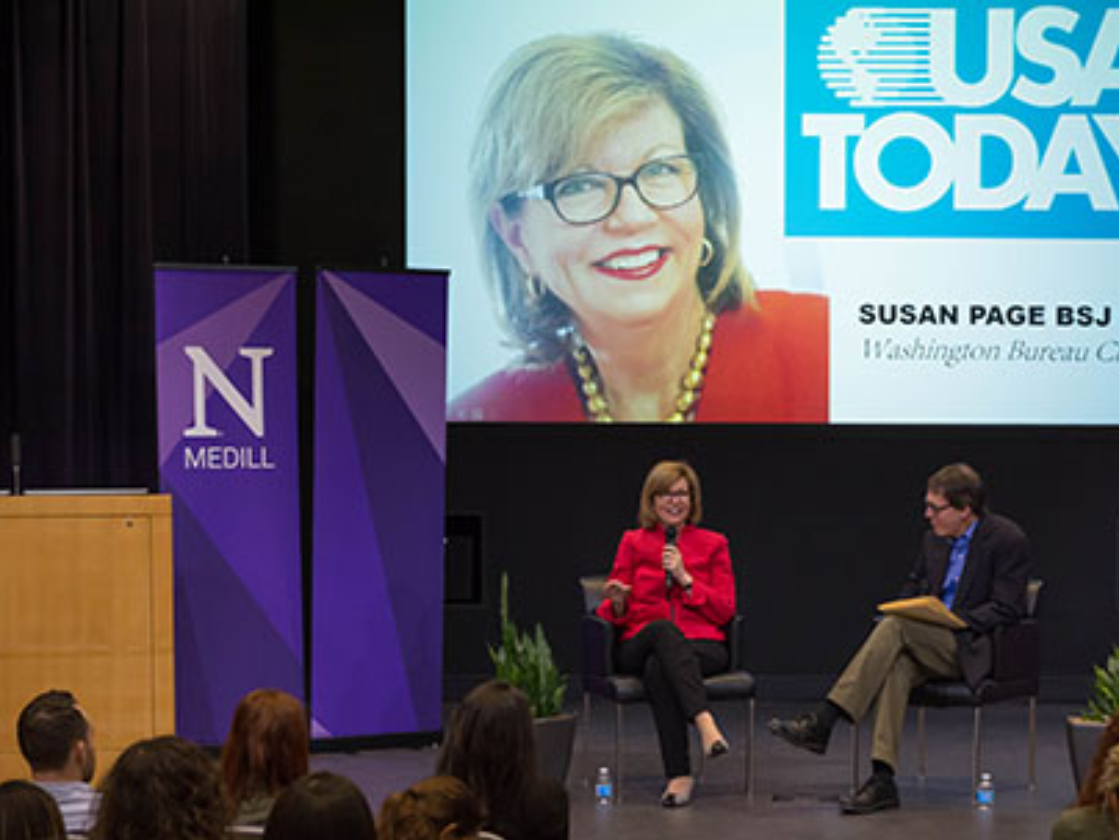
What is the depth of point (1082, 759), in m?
5.891
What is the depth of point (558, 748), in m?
5.895
